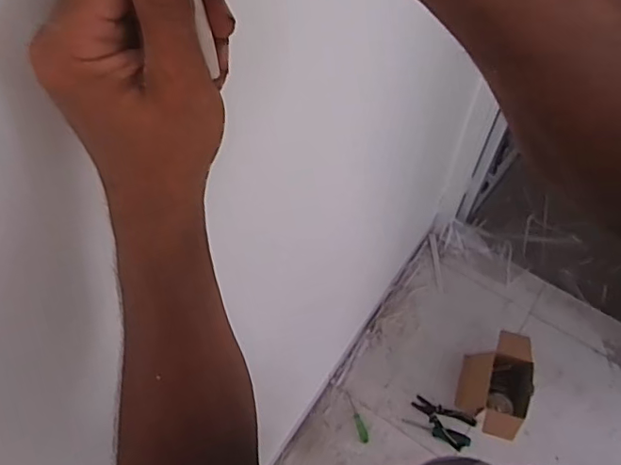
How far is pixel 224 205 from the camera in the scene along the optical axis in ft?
4.759

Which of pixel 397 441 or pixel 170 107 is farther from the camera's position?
pixel 397 441

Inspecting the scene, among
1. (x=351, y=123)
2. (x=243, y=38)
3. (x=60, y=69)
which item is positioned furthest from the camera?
(x=351, y=123)

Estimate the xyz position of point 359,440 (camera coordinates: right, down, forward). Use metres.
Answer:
(0.129, 0.548, 1.444)

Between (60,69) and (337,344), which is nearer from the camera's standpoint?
(60,69)

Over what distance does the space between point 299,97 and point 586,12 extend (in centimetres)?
131.0

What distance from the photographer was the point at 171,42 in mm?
217

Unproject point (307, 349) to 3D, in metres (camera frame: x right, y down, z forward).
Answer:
(-0.008, 0.330, 1.548)

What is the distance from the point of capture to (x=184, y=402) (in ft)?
1.031

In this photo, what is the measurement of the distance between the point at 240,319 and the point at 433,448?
0.606 metres

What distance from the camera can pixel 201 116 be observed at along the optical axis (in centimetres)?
23.5

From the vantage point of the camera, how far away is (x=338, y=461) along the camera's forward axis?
1413mm

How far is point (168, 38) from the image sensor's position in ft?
0.709

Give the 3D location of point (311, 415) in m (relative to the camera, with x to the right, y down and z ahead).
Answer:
(0.003, 0.494, 1.482)

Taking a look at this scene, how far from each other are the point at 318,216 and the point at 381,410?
56.4 cm

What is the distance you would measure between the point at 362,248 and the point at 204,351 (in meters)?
1.329

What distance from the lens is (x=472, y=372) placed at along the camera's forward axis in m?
1.390

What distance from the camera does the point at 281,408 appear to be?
1470 mm

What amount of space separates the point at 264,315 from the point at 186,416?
1.195 metres

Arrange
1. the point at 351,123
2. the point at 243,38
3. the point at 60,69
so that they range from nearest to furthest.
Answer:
the point at 60,69 → the point at 243,38 → the point at 351,123

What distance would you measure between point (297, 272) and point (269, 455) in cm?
48.3

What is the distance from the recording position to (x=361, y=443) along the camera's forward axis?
1468 mm
